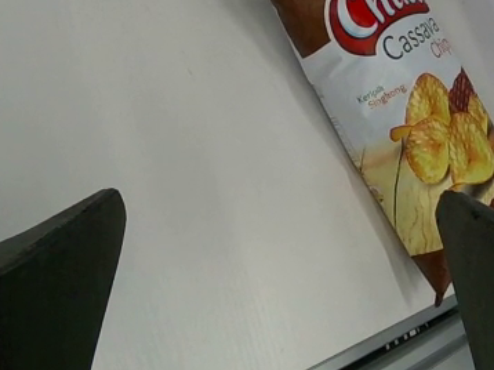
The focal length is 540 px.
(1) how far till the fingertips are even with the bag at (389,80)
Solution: roughly 201 millimetres
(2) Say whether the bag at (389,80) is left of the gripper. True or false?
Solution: false
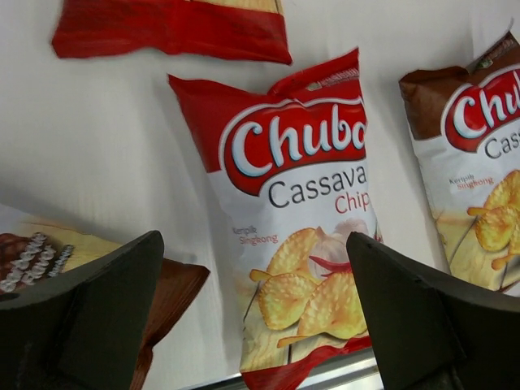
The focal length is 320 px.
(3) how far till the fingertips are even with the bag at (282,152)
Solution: roughly 84 millimetres
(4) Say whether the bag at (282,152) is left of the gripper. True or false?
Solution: false
